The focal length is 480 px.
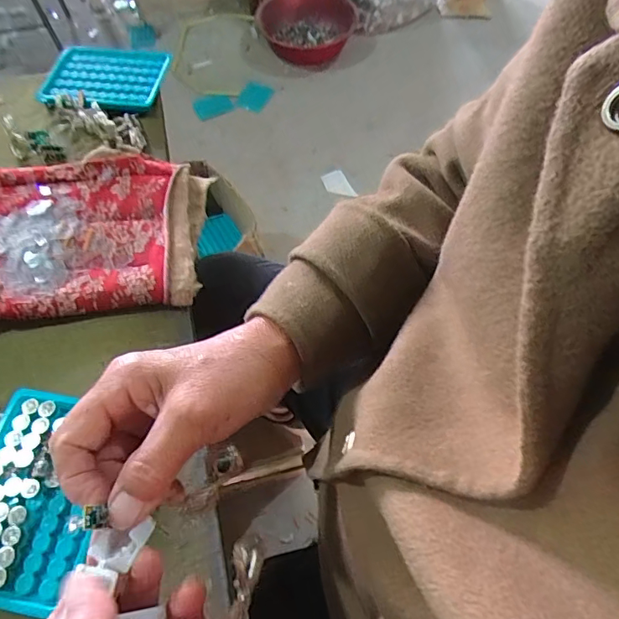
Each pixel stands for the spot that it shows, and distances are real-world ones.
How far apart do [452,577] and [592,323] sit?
0.101 meters

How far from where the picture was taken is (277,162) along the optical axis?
140.8 centimetres

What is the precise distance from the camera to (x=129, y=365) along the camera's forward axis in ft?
0.784

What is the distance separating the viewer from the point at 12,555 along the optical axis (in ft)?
0.974

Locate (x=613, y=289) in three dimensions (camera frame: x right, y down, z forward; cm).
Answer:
(7.8, -0.5, 12.2)

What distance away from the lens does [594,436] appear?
146mm

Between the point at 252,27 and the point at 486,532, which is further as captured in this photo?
the point at 252,27

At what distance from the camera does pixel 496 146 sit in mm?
193

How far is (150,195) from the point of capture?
443 millimetres

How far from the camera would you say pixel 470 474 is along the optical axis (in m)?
0.192

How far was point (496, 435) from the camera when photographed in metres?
0.196

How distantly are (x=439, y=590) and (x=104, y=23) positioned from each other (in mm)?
2143

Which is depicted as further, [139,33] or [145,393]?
[139,33]

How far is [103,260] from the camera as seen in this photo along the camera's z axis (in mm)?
414

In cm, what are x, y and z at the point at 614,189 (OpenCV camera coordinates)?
(7.2, -2.8, 11.2)

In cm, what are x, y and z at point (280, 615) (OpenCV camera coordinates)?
(-2.9, 30.3, 47.3)

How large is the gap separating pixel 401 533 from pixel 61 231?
0.382m

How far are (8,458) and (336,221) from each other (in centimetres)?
27.3

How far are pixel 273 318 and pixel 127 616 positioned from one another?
0.509 feet

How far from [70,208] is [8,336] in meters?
0.127

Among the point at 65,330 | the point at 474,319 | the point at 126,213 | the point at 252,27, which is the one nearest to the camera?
the point at 474,319

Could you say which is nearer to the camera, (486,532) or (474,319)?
(486,532)

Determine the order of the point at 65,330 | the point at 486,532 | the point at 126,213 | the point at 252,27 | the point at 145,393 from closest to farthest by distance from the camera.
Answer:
the point at 486,532 → the point at 145,393 → the point at 65,330 → the point at 126,213 → the point at 252,27
